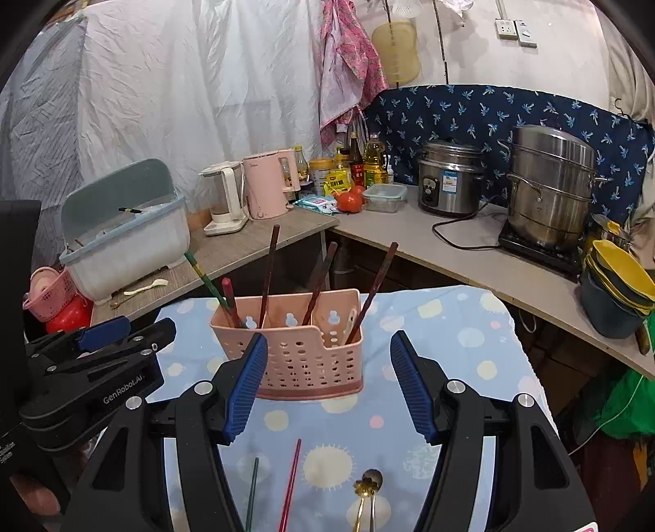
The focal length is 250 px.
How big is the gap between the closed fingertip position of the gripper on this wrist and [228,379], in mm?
61

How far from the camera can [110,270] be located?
0.471 m

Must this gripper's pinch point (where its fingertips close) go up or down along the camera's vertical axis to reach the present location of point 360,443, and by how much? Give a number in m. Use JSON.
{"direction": "down", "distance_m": 0.182}

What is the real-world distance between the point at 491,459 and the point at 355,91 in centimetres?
138.7

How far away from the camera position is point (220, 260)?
626 millimetres

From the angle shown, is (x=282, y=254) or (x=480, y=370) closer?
(x=480, y=370)

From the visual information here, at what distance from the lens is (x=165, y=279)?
0.571 m

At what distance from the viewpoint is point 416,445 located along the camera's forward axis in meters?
0.258

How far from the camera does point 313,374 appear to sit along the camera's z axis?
0.314 metres

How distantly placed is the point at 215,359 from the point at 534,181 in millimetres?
813

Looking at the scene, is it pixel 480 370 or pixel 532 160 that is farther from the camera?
pixel 532 160

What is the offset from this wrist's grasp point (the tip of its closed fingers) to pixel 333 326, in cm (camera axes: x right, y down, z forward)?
(0.5, 3.4, 22.0)

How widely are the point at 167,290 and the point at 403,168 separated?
120.9 centimetres

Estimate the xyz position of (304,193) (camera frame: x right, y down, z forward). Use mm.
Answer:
(-103, -342, 1026)

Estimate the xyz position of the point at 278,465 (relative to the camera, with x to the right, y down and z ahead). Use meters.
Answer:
(-0.066, 0.246, 0.255)

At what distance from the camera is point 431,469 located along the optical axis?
0.735 ft

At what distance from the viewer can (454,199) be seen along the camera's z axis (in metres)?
0.766

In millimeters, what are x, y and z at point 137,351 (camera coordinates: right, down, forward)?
(-104, 41, 104)

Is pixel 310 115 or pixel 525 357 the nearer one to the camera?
pixel 525 357

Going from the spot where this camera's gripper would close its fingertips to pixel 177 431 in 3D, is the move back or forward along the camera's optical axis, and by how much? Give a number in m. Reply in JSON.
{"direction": "back", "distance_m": 0.077}

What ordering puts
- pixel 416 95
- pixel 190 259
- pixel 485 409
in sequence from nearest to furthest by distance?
pixel 485 409
pixel 190 259
pixel 416 95

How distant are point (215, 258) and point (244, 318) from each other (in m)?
0.368

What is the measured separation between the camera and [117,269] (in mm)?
484

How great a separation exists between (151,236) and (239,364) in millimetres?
617

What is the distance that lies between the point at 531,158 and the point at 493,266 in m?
0.304

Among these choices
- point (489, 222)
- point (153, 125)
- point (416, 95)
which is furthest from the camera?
point (416, 95)

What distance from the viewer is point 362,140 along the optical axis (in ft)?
3.411
